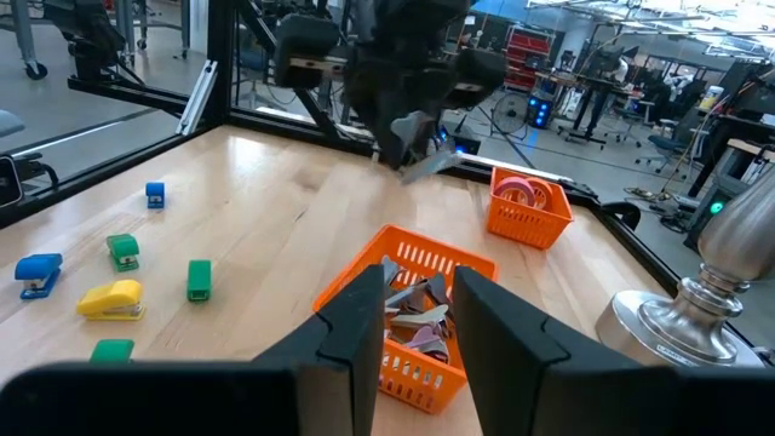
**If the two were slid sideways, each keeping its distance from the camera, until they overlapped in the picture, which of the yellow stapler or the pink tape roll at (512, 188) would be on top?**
the yellow stapler

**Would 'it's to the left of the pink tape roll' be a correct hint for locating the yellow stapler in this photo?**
yes

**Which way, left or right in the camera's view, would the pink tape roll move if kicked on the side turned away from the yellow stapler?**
left

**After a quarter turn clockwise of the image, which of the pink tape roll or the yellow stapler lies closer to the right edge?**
the pink tape roll

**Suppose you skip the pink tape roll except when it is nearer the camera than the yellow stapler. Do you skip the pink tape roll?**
yes

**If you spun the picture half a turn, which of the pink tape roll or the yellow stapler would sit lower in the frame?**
the pink tape roll

